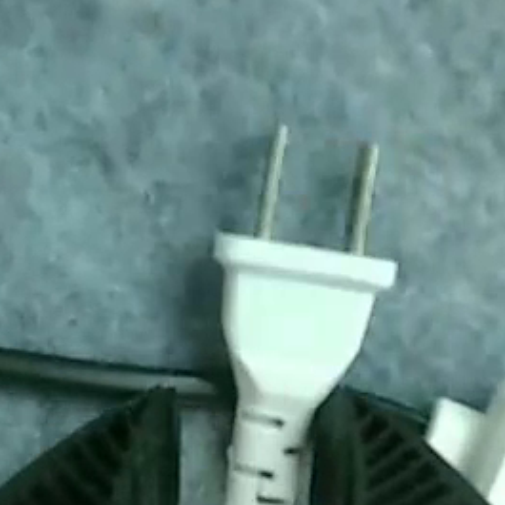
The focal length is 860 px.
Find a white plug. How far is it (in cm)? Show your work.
Location: (296, 302)
Opposite edges: (224, 328), (367, 323)
Apparent size = √((367 - 224)² + (328 - 323)²) = 143 px
True size ≈ 1.8 cm
Distance from the camera = focal length × true size / apparent size = 860 × 1.8 / 143 = 10.8 cm
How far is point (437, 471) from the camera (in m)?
0.102
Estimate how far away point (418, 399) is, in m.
0.123
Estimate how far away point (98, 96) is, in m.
0.117
